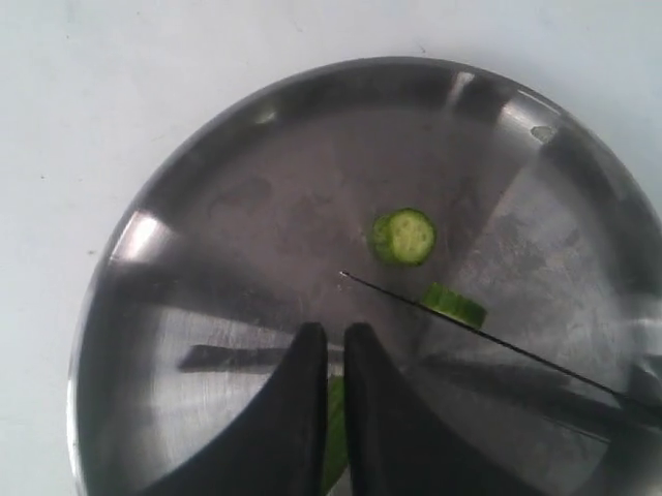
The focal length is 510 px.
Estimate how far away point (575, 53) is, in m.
0.260
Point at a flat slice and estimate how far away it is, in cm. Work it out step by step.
Pixel: (403, 236)
Opposite edges: (367, 237), (435, 237)
Span in pixels = 435 - 367 = 68 px
Real span ≈ 2.9 cm
Distance from the camera = focal length * real span / span in pixels = 510 * 2.9 / 68 = 21.8 cm
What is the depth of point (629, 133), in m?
0.260
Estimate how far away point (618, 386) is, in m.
0.237
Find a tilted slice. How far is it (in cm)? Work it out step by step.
Pixel: (455, 302)
Opposite edges: (426, 291), (483, 320)
Span in pixels = sqrt((483 - 426)^2 + (320 - 291)^2) = 64 px
Real span ≈ 3.0 cm
Distance from the camera = focal length * real span / span in pixels = 510 * 3.0 / 64 = 23.9 cm
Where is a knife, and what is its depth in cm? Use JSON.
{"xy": [500, 341], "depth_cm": 23.0}
